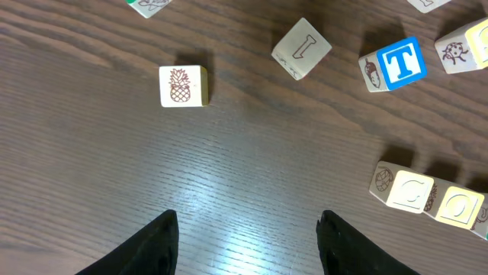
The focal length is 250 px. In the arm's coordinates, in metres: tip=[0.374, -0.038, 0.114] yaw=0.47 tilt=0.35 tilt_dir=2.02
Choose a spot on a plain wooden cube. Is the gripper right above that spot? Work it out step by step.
Plain wooden cube: pixel (302, 48)
Where the gripper would land: (243, 161)
Gap right in the picture ≈ 0.041 m
Gap up in the picture ≈ 0.088 m
Picture right, in the arm's axes = (cos(yaw), sin(yaw)) = (cos(0.47), sin(0.47)) = (0.892, 0.453)
Picture up, in the arm's axes = (-sin(yaw), cos(yaw)) = (-0.453, 0.892)
Move = gap right * picture right + gap up * picture up = 0.041 * (0.892, 0.453) + 0.088 * (-0.453, 0.892) = (-0.003, 0.097) m
New position = tip + move = (0.374, -0.038) + (-0.003, 0.097) = (0.371, 0.059) m
Distance to move = sqrt((-0.003)^2 + 0.097^2) = 0.097 m
Lined up (within 0.02 m)? 0.097 >= 0.02, so no
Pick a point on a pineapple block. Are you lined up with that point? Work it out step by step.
Pineapple block: pixel (453, 205)
Where the gripper would land: (243, 161)
Gap right in the picture ≈ 0.163 m
Gap up in the picture ≈ -0.027 m
Picture right, in the arm's axes = (cos(yaw), sin(yaw)) = (cos(0.47), sin(0.47)) = (0.892, 0.453)
Picture up, in the arm's axes = (-sin(yaw), cos(yaw)) = (-0.453, 0.892)
Move = gap right * picture right + gap up * picture up = 0.163 * (0.892, 0.453) + (-0.027) * (-0.453, 0.892) = (0.158, 0.050) m
New position = tip + move = (0.374, -0.038) + (0.158, 0.050) = (0.532, 0.012) m
Distance to move = sqrt(0.158^2 + 0.050^2) = 0.166 m
Lined up (within 0.02 m)? 0.166 >= 0.02, so no
